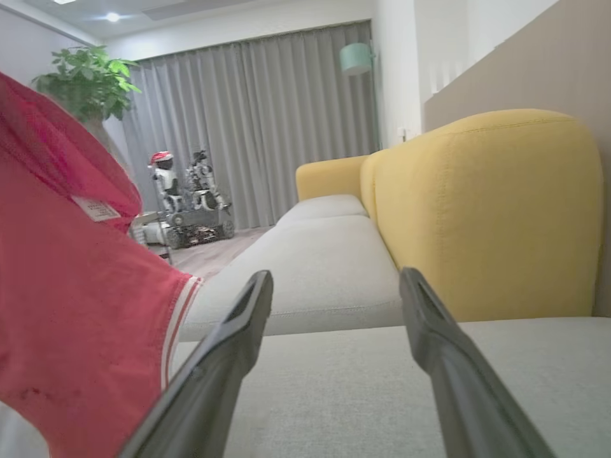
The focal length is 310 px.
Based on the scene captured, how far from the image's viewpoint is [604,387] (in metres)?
0.264

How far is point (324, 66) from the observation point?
360.6 centimetres

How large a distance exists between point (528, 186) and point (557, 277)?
0.574ft

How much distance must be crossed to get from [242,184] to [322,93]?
1.394 meters

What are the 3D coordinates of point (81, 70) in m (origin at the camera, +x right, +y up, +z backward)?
(-2.002, 1.412, -3.021)

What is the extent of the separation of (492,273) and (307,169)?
2.593 meters

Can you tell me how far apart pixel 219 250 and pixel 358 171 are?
1470 mm

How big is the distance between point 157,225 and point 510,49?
3419 mm

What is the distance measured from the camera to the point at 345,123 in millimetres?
3656

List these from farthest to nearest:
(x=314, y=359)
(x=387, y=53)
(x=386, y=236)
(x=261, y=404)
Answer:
(x=387, y=53) → (x=386, y=236) → (x=314, y=359) → (x=261, y=404)

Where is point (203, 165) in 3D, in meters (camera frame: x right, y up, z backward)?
(-1.084, 0.682, -3.547)

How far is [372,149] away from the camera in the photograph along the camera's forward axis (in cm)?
365.5

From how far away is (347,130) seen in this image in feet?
12.019

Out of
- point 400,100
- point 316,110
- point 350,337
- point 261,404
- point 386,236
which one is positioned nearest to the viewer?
point 261,404

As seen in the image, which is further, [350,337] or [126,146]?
[126,146]

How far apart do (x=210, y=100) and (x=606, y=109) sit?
388.9 centimetres

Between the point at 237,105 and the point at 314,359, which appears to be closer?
the point at 314,359

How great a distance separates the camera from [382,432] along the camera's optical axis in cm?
25.7

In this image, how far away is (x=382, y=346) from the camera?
402 millimetres

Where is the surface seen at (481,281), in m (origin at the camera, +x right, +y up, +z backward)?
(0.313, -0.093, -0.528)

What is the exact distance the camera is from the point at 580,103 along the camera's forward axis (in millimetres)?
560

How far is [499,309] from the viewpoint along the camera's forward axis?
0.532m

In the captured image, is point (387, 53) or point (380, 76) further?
point (380, 76)
